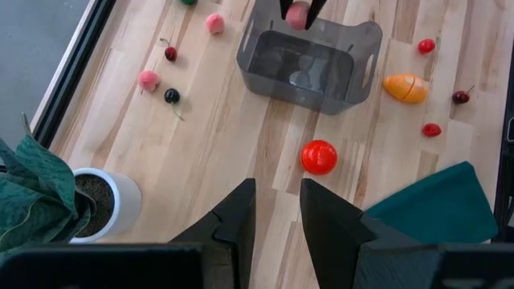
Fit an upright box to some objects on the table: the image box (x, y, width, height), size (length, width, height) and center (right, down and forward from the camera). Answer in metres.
- dark cherry: [165, 88, 15, 16]; [0.022, 0.021, 0.017]; [-0.138, -0.078, 0.432] m
- orange toy fruit: [383, 75, 45, 29]; [0.065, 0.039, 0.034]; [0.252, -0.093, 0.439] m
- dark cherry: [160, 39, 17, 23]; [0.038, 0.019, 0.017]; [-0.148, -0.160, 0.448] m
- dark cherry: [452, 86, 23, 18]; [0.033, 0.022, 0.018]; [0.357, -0.081, 0.448] m
- red tomato: [418, 39, 18, 15]; [0.025, 0.020, 0.020]; [0.303, -0.175, 0.465] m

